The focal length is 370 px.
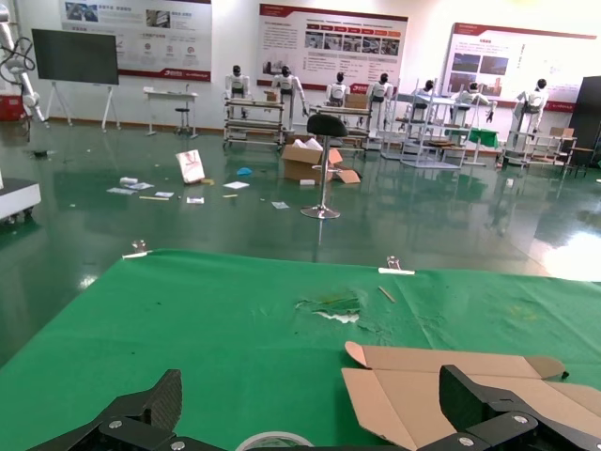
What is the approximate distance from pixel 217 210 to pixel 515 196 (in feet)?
11.26

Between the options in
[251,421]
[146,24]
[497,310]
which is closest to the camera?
[251,421]

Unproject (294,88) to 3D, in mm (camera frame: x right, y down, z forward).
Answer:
(-50, -1901, 5188)

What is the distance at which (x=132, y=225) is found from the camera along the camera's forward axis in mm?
2646

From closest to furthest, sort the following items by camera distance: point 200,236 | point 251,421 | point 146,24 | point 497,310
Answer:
point 251,421 → point 497,310 → point 200,236 → point 146,24

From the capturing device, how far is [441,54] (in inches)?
217.01

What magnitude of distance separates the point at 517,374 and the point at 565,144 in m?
6.53

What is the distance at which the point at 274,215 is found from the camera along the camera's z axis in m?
3.07

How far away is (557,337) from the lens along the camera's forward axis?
617 mm

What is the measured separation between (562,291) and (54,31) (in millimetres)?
6471

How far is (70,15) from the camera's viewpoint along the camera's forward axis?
16.582ft

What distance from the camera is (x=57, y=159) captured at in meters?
4.02

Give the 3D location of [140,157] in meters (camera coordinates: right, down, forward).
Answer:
(-1.908, -0.803, 4.446)

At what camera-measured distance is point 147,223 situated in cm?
276.1

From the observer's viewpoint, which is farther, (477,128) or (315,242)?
(477,128)

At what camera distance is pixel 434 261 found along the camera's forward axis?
2564mm

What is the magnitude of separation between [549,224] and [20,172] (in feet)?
16.75

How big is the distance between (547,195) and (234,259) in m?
4.82

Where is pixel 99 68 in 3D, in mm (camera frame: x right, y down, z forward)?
(-2905, -2272, 5328)

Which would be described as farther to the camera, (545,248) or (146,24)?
(146,24)

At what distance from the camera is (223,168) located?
14.455 ft

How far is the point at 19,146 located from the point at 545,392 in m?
5.48

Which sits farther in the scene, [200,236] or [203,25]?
[203,25]
